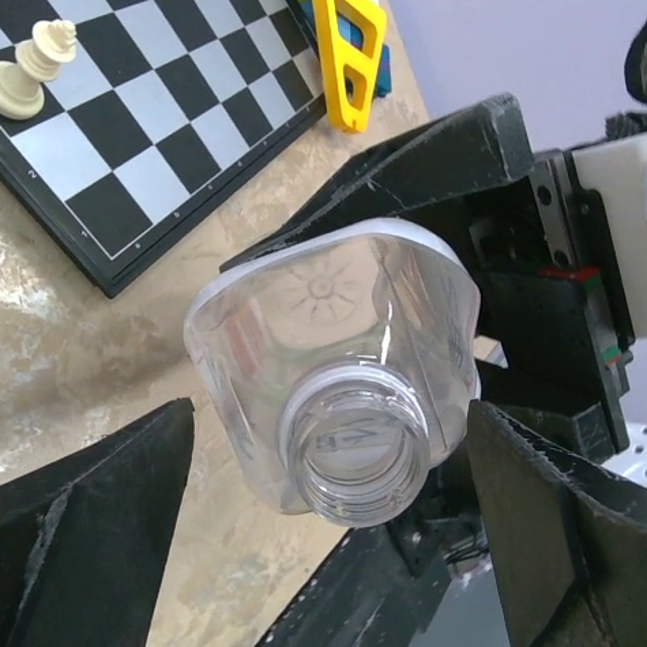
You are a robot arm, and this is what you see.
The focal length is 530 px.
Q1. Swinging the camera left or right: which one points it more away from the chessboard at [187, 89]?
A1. right

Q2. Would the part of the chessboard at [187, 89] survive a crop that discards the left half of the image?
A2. no

